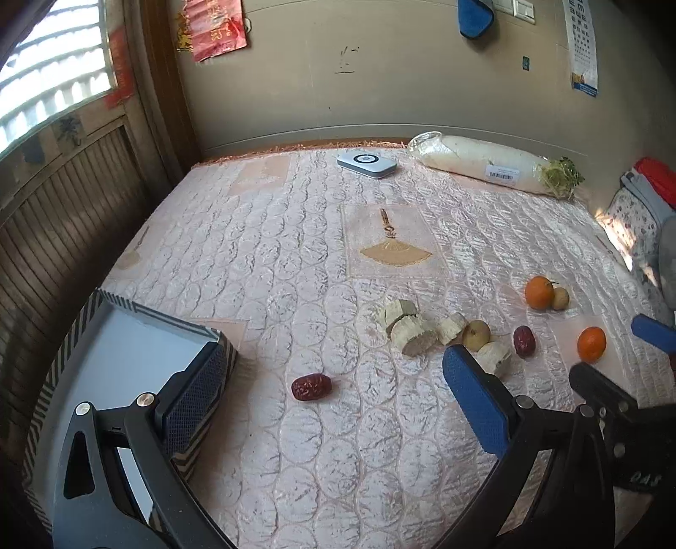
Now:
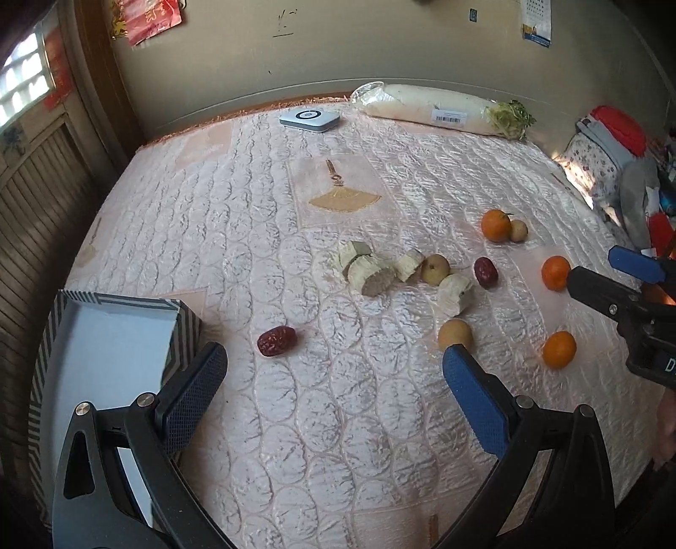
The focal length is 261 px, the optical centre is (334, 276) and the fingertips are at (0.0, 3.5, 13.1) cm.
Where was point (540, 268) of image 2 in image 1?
[576, 339]
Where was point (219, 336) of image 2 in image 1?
[252, 371]
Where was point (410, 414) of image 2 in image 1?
[429, 474]
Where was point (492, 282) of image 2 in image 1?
[528, 352]
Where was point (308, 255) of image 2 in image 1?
[354, 305]
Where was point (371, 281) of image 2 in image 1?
[413, 343]
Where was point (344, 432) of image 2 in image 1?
[361, 483]
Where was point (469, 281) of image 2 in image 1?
[507, 350]
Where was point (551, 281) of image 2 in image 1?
[586, 353]
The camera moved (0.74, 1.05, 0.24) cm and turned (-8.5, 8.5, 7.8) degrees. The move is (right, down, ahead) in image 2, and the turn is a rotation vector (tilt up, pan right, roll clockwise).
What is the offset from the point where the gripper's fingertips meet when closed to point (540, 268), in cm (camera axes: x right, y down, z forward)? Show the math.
Same point in image 1: (576, 339)
Lens distortion: too large to triangulate
Depth by eye ≈ 20.9 cm
Right of the camera ≈ 21.4 cm
Down from the camera ≈ -0.8 cm
Offset = (right, down, depth) − fingertips = (21.4, -0.8, 20.9) − (0.0, 3.5, 13.1) = (21.4, -4.3, 7.8) cm
Between the fingers? no
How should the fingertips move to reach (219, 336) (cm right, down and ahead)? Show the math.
Same point in image 1: (252, 371)
Lens distortion: too large to triangulate
Depth by eye ≈ 19.0 cm
Right of the camera ≈ -9.2 cm
Down from the camera ≈ 4.8 cm
Offset = (right, down, depth) − fingertips = (-9.2, 4.8, 19.0) − (0.0, 3.5, 13.1) = (-9.2, 1.3, 5.9) cm
Between the fingers? no
